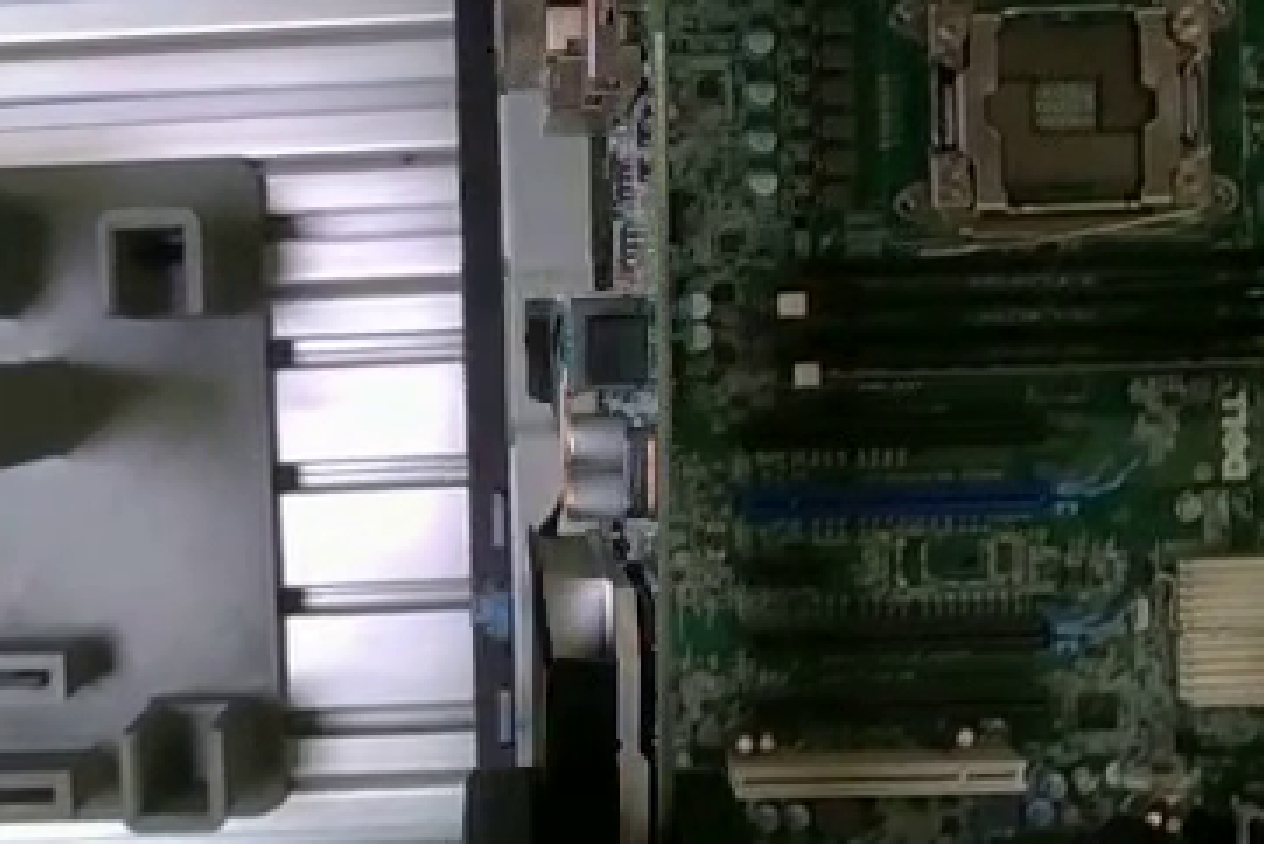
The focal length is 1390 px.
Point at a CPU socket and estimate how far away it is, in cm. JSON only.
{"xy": [1066, 92], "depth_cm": 40.5}
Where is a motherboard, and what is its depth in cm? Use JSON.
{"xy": [1080, 166], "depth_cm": 40.6}
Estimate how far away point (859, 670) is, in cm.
41.4
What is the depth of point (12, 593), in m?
0.435
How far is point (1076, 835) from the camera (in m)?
0.408
